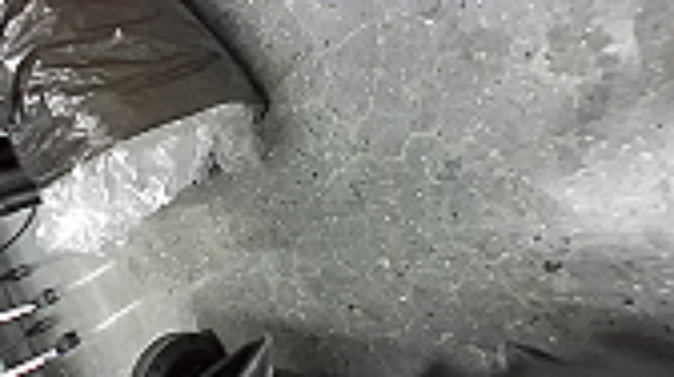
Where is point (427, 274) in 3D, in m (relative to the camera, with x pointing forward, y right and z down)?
(0.310, 0.078, 0.074)

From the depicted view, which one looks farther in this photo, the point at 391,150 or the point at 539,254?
the point at 391,150

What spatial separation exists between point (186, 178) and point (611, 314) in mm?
361

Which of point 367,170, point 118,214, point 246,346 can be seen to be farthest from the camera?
point 118,214

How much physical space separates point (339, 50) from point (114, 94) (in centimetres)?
19.7

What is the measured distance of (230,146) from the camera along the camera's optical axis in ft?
1.17

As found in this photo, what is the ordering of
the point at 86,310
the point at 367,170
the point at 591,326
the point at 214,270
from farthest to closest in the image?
the point at 86,310, the point at 214,270, the point at 367,170, the point at 591,326

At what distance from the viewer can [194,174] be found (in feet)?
1.19

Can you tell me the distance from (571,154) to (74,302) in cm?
136.0

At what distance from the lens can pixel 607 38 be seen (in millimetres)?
195

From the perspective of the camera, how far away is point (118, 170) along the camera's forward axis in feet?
1.12

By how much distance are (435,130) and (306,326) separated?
0.29 meters

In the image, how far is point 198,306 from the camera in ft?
1.95

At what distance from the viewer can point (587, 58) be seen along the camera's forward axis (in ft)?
0.66

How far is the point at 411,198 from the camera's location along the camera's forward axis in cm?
29.7

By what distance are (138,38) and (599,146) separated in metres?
0.37

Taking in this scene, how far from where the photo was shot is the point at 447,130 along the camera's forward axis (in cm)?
26.3

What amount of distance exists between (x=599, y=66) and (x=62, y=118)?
403 millimetres

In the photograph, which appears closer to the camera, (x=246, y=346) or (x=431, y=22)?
(x=246, y=346)

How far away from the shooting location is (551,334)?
0.26 meters

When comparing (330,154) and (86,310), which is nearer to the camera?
(330,154)

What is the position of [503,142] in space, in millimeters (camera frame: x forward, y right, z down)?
(242, 112, -31)

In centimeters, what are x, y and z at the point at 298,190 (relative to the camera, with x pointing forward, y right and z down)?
(37.2, -3.8, 0.2)
